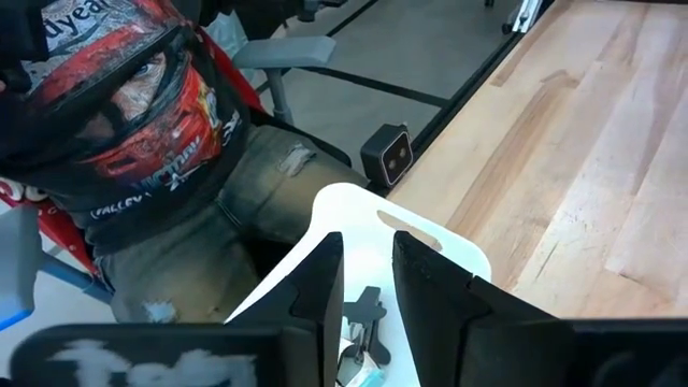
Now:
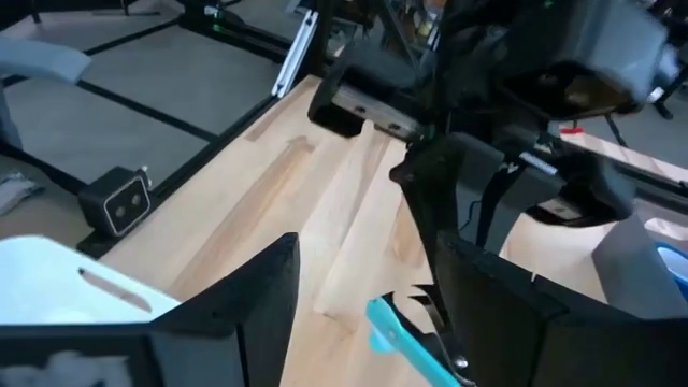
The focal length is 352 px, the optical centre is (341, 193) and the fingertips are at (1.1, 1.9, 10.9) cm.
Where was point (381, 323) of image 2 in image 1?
out of view
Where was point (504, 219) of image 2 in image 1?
out of view
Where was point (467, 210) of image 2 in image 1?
out of view
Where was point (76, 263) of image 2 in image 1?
[376, 204]
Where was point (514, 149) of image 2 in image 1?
out of view
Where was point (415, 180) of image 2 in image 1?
out of view
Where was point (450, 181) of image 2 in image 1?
out of view
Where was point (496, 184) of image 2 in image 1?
out of view
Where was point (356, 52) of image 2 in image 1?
out of view
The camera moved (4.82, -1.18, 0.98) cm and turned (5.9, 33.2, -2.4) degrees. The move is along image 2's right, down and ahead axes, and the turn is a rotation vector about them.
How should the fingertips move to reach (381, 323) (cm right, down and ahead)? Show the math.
Same point in image 1: out of view, so can't triangulate
Depth by eye ≈ 14.7 cm
Right of the camera = (x - centre x) · depth / focal length = (381 - 341) · 14.7 / 352 = 1.7 cm
Down from the camera = (y - centre y) · depth / focal length = (323 - 193) · 14.7 / 352 = 5.4 cm
Offset = (right, down, depth) - fingertips = (1.7, 5.4, 14.7) - (1.1, 1.9, 10.9) = (0.6, 3.5, 3.8) cm
Between the fingers? no
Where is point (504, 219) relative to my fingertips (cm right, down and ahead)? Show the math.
Same point in image 1: out of view, so can't triangulate
Depth by eye ≈ 15.3 cm
Right of the camera = (x - centre x) · depth / focal length = (504 - 341) · 15.3 / 352 = 7.1 cm
Down from the camera = (y - centre y) · depth / focal length = (219 - 193) · 15.3 / 352 = 1.1 cm
Offset = (right, down, depth) - fingertips = (7.1, 1.1, 15.3) - (1.1, 1.9, 10.9) = (6.0, -0.8, 4.4) cm
Between the fingers? no
